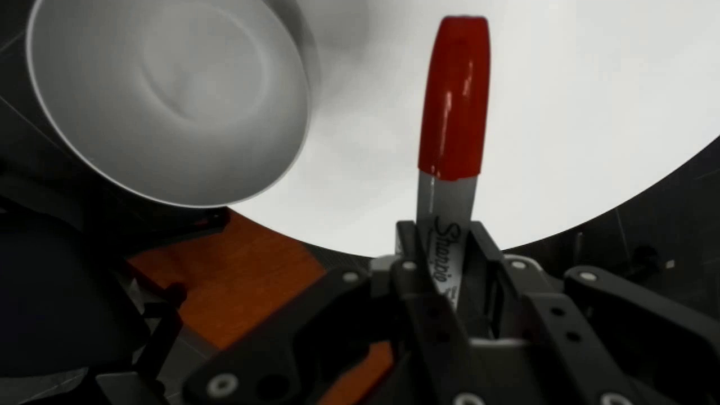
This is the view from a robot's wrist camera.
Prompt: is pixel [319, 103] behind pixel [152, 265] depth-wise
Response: no

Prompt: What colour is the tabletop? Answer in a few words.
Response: White

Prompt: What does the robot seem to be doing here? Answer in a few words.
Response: Moving a marker, perhaps to a bowl

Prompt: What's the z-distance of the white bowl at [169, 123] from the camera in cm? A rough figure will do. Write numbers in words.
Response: thirty-four centimetres

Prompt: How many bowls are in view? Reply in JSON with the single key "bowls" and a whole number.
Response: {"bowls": 1}

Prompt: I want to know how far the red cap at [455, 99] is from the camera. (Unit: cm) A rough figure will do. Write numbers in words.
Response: fourteen centimetres

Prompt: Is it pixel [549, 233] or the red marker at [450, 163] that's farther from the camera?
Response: pixel [549, 233]

